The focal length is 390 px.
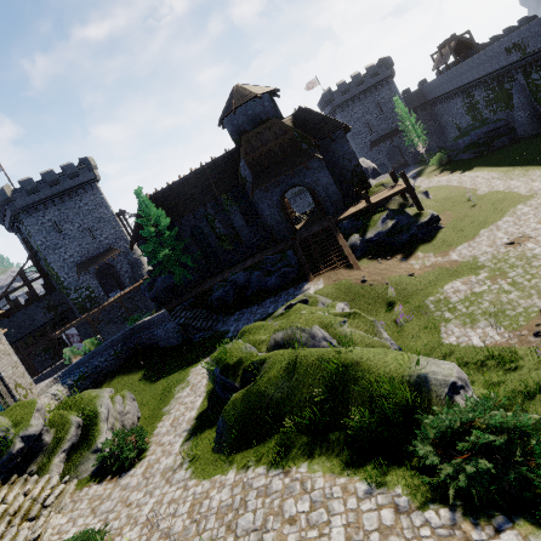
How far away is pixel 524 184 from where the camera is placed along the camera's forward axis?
28.4m

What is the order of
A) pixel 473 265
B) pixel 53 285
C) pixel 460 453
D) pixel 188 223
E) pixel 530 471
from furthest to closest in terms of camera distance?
pixel 53 285
pixel 188 223
pixel 473 265
pixel 460 453
pixel 530 471

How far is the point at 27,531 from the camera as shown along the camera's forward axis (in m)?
12.5

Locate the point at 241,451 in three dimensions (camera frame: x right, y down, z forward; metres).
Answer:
(-0.88, 5.13, 11.90)

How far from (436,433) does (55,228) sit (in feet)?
154

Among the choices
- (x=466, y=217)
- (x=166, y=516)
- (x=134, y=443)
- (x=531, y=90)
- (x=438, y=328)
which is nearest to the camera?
(x=166, y=516)

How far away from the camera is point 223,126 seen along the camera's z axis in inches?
1424

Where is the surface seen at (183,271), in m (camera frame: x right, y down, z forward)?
(-7.39, -0.14, 32.52)

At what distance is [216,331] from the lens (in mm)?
26265

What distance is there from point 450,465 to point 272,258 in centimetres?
2112

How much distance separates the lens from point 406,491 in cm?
836

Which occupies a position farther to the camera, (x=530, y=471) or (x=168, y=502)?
(x=168, y=502)

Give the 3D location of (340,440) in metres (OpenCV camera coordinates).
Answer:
(1.69, 4.15, 10.36)

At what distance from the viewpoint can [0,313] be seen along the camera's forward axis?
71.4 ft

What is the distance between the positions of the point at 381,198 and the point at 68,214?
37.3 m

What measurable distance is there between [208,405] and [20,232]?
44882mm

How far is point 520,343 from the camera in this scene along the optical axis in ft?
47.2

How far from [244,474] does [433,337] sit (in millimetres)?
10440

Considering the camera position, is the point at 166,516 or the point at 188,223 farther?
the point at 188,223

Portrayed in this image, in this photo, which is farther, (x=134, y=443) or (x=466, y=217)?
(x=466, y=217)

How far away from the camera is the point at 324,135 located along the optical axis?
31.8m

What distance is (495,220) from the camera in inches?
990

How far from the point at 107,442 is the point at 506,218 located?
24.7m
